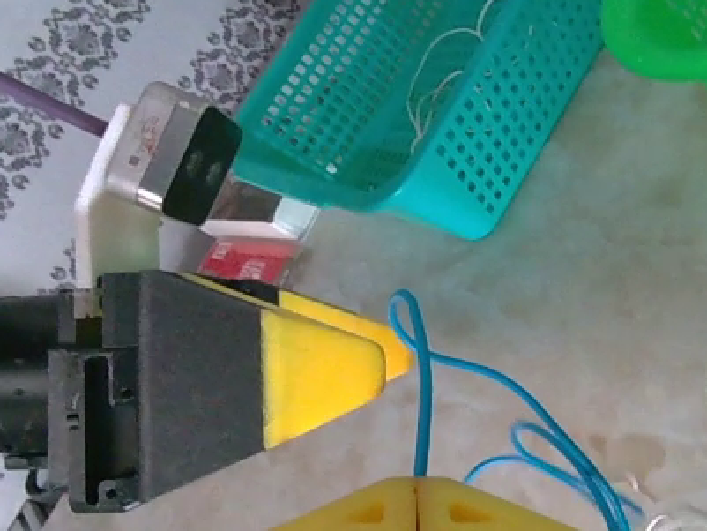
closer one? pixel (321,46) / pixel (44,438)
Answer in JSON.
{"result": "pixel (44,438)"}
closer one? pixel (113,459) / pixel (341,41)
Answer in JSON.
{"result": "pixel (113,459)"}
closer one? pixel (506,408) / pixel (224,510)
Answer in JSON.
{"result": "pixel (506,408)"}
